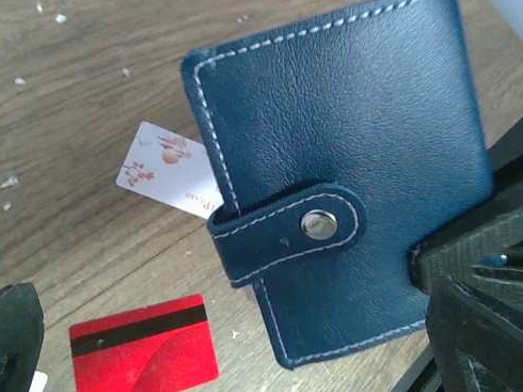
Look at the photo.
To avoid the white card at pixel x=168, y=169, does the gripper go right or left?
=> right
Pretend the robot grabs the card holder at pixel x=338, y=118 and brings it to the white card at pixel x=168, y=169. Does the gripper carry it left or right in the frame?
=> left
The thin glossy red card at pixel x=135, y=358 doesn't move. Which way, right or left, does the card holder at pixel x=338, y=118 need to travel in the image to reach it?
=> left
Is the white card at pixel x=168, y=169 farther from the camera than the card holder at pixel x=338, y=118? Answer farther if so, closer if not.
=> farther
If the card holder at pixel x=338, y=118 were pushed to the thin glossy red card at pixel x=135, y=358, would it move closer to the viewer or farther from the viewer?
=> farther
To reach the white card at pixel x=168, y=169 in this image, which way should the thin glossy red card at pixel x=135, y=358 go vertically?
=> up
